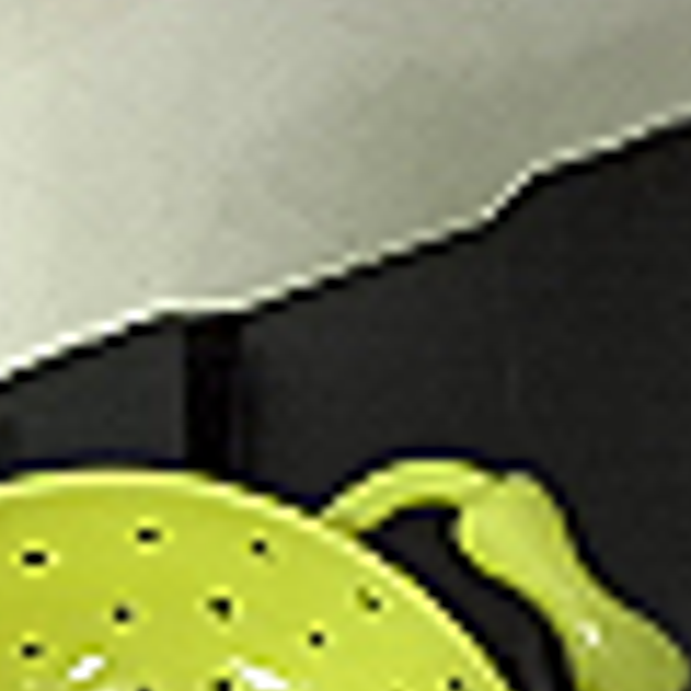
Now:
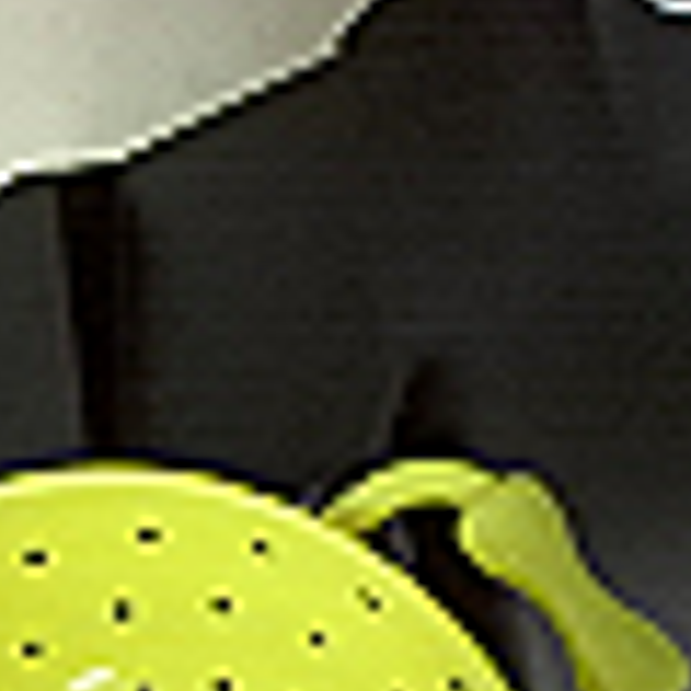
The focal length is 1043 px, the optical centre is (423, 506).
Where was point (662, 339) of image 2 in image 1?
out of view
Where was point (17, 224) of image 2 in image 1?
[139, 360]
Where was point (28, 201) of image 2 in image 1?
[156, 339]
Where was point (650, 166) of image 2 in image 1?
out of view
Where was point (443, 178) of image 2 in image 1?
[603, 358]
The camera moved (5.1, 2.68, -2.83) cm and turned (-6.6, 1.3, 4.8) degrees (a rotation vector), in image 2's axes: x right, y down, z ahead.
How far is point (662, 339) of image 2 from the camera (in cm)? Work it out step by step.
In image 1: out of view, so can't triangulate
Depth ≈ 42.4 cm
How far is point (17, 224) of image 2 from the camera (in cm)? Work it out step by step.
In image 1: (139, 360)
Lens distortion: small
Corrected for the turn = (139, 360) rotated by (6.6, -1.3, -4.8) degrees = (90, 260)
Parallax in x = 90 − 17 = 73 px
Pixels from centre = 90 − 423 = -333 px
Depth = (focal length × move right − pixels from centre × move ahead) ÷ parallax = (1043 × 5.1 − (-333) × (-2.83)) ÷ 73 = (5319.3 − 942.39) ÷ 73 = 4376.91 ÷ 73 = 60.0 cm
